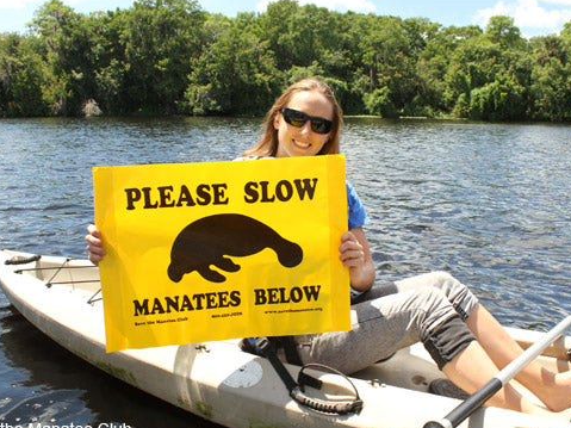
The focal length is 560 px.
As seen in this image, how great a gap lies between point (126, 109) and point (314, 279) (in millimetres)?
58291

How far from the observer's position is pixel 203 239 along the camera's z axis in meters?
2.99

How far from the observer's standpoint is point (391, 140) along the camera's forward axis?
3095 cm

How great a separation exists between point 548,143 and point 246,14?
181 feet

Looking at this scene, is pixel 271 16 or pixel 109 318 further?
pixel 271 16

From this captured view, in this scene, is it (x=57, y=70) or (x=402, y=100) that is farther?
(x=402, y=100)

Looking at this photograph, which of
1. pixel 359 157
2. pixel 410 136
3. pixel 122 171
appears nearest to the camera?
pixel 122 171

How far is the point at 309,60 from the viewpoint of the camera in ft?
230

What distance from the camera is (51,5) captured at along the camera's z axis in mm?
55597

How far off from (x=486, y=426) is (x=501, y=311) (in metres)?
4.13

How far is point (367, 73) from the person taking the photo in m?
69.9

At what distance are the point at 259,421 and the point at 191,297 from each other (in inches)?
36.9

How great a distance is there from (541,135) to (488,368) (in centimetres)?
3836

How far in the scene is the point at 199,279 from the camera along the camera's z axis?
3.00 meters

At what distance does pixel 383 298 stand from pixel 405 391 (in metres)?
0.56

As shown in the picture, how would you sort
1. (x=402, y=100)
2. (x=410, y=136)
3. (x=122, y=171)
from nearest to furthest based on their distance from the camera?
(x=122, y=171) < (x=410, y=136) < (x=402, y=100)

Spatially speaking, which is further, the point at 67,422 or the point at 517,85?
the point at 517,85

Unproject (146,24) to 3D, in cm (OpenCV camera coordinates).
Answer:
(-1464, -1991, 5880)

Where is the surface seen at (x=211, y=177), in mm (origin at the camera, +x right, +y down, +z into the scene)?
(-385, -193, 2919)

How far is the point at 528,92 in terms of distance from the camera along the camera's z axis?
59418mm

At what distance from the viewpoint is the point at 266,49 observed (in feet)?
222

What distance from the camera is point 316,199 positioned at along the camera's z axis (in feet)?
9.61

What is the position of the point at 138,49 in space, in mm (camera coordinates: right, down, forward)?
(-15270, -17140, 58371)
